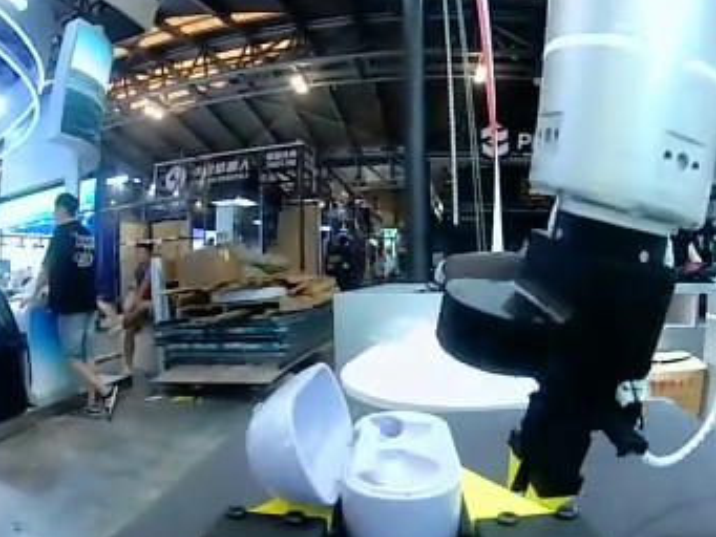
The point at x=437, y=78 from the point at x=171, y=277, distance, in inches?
Approximately 147.0 in
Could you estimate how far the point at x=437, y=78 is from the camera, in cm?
Approximately 492.7 cm
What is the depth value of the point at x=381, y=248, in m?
Approximately 5.266 m
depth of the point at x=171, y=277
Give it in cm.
Approximately 332.0 cm
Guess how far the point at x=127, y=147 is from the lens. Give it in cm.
Approximately 549.8 cm
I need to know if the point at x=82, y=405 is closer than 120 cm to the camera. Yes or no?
No
